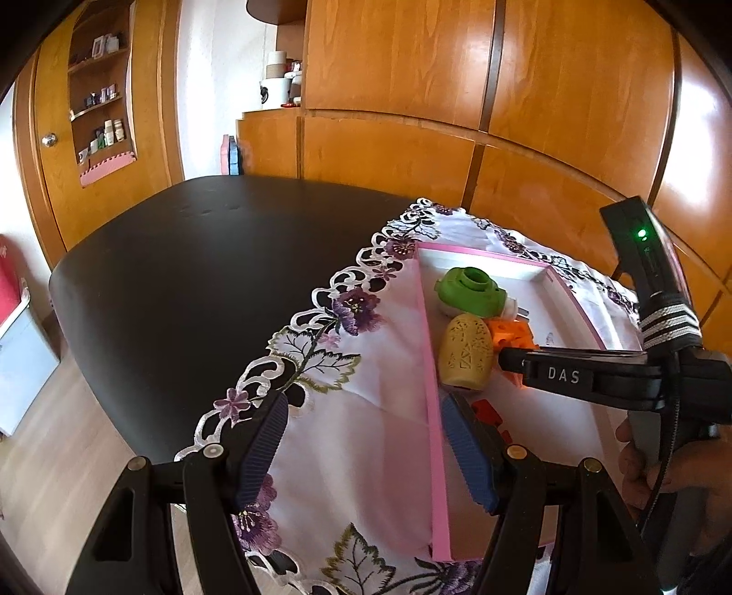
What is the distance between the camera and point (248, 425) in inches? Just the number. 3.3
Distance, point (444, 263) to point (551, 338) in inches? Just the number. 5.7
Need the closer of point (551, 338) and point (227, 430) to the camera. point (227, 430)
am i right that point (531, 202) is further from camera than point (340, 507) yes
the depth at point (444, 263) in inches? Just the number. 12.1
